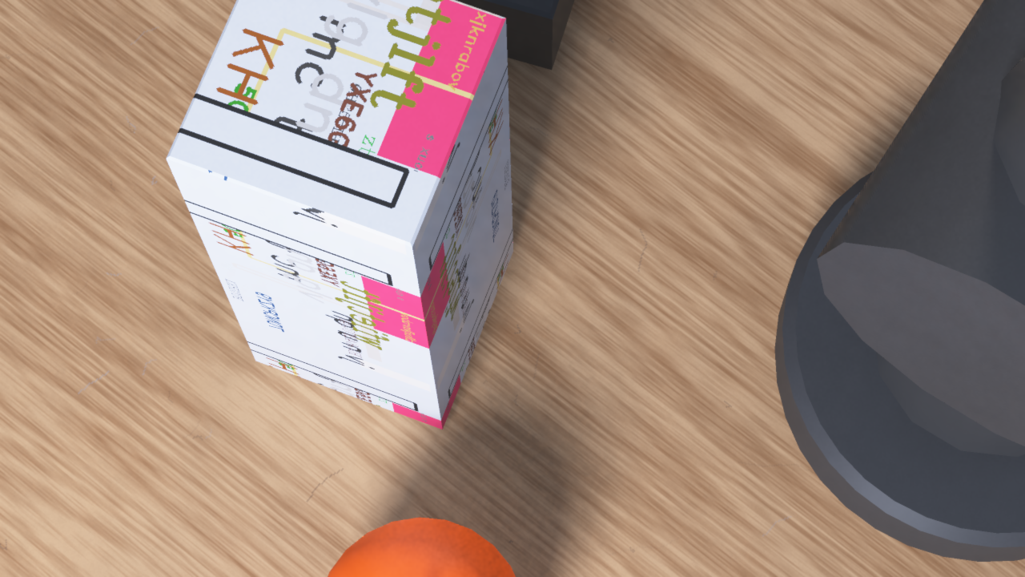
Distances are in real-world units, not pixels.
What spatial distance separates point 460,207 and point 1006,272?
166mm

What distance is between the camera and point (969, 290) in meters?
0.598

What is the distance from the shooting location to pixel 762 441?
818 millimetres

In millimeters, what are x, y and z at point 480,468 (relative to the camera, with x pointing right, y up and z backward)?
(-11, -62, -817)

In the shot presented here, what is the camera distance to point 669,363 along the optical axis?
0.827m

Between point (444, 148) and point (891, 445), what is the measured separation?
0.753ft

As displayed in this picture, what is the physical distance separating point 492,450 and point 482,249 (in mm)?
93

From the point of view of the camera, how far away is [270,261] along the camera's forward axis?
68.9cm

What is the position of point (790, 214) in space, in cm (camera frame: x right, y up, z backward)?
(9.9, 2.6, -84.2)

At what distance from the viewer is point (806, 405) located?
78.7 cm

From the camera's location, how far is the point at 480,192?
2.316 ft

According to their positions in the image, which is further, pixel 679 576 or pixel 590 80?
pixel 590 80

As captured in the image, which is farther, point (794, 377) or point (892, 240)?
point (794, 377)

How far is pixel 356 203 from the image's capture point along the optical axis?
62.2 centimetres

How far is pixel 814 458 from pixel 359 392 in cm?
15.7

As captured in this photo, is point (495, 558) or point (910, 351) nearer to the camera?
point (910, 351)

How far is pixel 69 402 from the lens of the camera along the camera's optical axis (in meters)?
0.825
